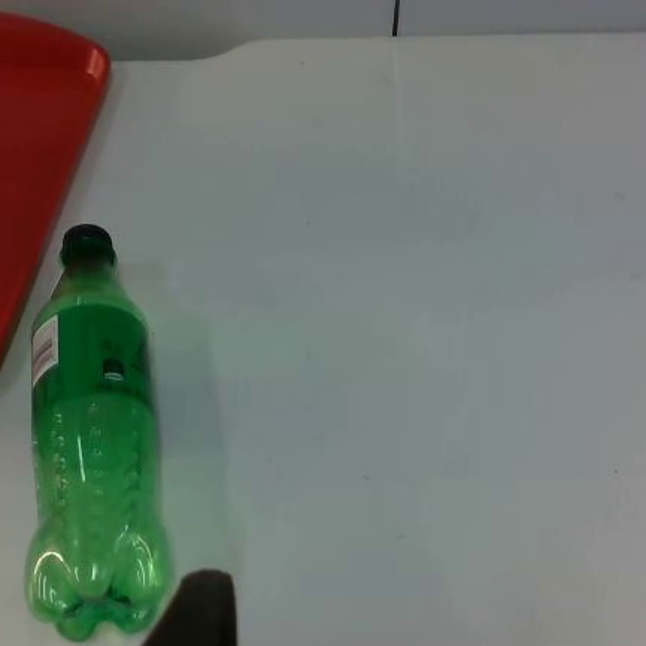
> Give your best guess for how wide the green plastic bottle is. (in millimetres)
57 mm
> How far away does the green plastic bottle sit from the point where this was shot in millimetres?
383 mm
